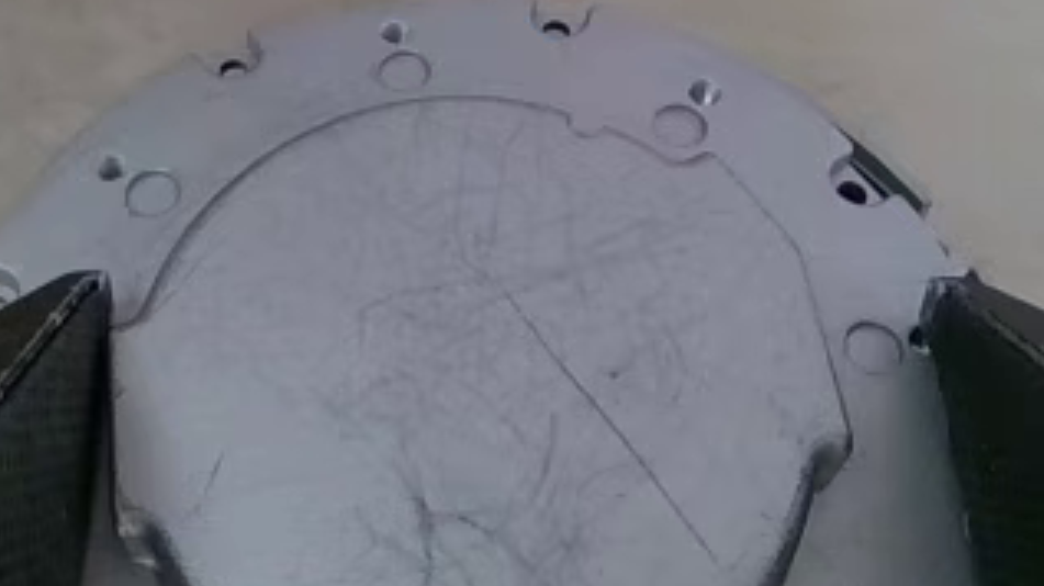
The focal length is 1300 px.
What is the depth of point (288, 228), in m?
0.108
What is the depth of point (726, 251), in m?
0.106
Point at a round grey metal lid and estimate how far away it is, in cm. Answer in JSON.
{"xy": [528, 581], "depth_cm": 8.8}
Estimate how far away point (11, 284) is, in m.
0.110
